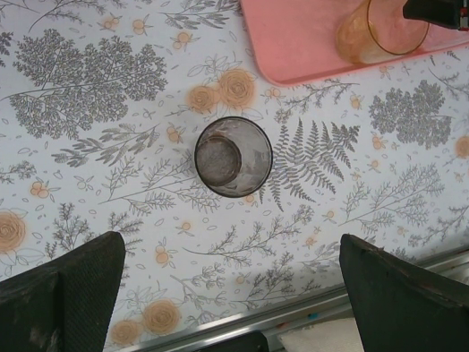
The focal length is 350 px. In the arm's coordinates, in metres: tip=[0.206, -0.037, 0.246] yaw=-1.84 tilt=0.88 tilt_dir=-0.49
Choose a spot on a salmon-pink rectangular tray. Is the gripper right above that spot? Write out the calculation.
Salmon-pink rectangular tray: at (294, 16)
Spot straight below the gripper: (176, 209)
Gap right in the picture ≈ 0.135 m
Gap up in the picture ≈ 0.222 m
Picture right, in the arm's axes = (cos(yaw), sin(yaw)) = (cos(-1.84), sin(-1.84)) = (-0.266, -0.964)
Picture up, in the arm's axes = (-sin(yaw), cos(yaw)) = (0.964, -0.266)
Move = gap right × picture right + gap up × picture up = 0.135 × (-0.266, -0.964) + 0.222 × (0.964, -0.266) = (0.178, -0.189) m
New position = tip + move = (0.206, -0.037) + (0.178, -0.189) = (0.384, -0.226) m
Distance to move = √(0.178² + (-0.189)²) = 0.260 m
Lined up (within 0.02 m)? 0.260 ≥ 0.02, so no
